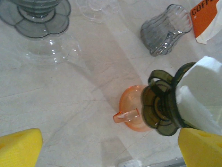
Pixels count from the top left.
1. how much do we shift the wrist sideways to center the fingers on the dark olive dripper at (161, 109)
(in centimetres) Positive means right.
8.3
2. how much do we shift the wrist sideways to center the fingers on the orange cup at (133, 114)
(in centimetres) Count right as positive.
4.3
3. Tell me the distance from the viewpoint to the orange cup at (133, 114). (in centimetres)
23.7
